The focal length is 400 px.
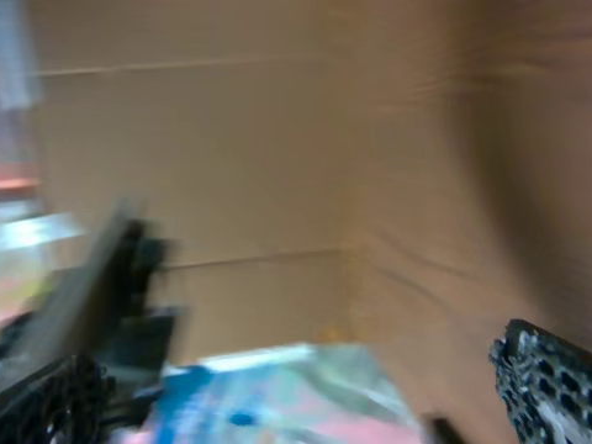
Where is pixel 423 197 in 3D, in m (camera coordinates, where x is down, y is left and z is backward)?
(-0.029, -0.152, -0.482)

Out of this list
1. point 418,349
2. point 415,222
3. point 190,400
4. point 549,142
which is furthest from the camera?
point 190,400

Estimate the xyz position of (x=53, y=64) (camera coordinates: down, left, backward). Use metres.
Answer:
(-0.275, 0.424, -0.682)

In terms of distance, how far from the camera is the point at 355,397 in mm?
913

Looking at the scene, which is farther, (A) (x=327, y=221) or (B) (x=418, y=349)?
(A) (x=327, y=221)

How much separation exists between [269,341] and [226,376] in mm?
122

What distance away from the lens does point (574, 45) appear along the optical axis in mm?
252

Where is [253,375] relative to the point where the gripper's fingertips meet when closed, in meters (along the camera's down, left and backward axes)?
(0.298, 0.089, -0.769)

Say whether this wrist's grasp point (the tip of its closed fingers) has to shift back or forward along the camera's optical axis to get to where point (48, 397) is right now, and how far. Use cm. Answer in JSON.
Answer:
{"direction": "back", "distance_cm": 2.1}

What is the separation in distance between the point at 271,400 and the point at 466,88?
0.756m

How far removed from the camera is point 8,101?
0.682 meters

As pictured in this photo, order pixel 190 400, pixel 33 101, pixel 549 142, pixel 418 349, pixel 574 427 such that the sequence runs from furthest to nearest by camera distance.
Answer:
pixel 190 400 > pixel 33 101 > pixel 418 349 > pixel 549 142 > pixel 574 427

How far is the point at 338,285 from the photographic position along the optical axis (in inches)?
33.17

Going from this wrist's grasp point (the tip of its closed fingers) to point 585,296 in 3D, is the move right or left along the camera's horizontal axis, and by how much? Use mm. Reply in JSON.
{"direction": "right", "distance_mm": 194}

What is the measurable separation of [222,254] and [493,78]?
1.935 feet

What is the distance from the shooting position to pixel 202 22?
70.4cm

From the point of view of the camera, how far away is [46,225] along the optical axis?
73.1 centimetres

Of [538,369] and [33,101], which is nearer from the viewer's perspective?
[538,369]

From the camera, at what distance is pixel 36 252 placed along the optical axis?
738 mm

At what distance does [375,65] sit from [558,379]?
0.568 meters

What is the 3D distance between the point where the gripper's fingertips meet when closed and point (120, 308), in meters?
0.186

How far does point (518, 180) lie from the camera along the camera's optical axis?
0.317m

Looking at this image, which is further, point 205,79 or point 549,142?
point 205,79

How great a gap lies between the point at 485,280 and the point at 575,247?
0.370 ft

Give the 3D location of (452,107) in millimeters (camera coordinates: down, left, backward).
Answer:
(-113, -154, -397)

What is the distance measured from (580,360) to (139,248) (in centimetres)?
29.2

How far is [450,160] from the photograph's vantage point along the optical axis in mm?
411
